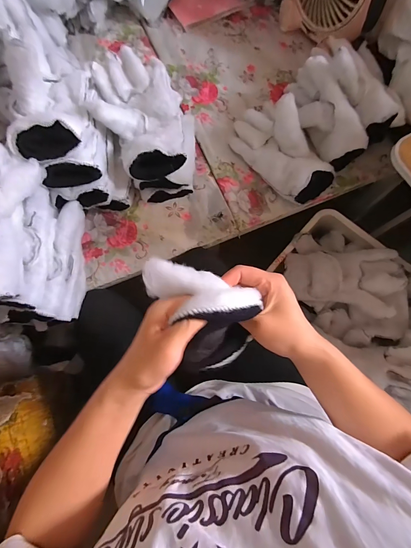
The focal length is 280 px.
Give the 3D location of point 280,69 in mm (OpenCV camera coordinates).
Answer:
(180, -496, 682)

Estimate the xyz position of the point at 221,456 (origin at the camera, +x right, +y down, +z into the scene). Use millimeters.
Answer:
(16, 184, 291)

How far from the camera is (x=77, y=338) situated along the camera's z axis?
2.249 feet

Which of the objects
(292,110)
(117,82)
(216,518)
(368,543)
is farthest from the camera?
(292,110)

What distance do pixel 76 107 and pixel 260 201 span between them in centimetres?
38.3

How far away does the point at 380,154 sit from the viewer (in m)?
0.629

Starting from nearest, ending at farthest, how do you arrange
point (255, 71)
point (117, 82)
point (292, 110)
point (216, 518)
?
point (216, 518) → point (117, 82) → point (292, 110) → point (255, 71)

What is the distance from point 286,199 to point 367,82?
0.847 ft

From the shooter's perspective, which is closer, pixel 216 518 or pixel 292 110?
pixel 216 518

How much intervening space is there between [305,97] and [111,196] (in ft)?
1.524

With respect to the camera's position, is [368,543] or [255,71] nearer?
[368,543]

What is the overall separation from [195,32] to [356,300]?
74.2 cm

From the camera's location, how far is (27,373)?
1.890 ft

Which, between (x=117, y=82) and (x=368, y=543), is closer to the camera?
(x=368, y=543)

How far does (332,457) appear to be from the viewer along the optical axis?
0.831 ft

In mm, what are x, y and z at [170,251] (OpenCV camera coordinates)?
(-73, -47, 585)

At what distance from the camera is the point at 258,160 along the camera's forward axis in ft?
1.964

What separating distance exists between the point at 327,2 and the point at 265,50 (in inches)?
5.98

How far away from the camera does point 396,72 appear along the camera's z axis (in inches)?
22.07

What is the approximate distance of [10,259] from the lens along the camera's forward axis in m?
0.378

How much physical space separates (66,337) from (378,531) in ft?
2.148

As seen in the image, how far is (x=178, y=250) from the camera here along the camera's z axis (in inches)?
23.16

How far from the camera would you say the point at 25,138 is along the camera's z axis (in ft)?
1.367
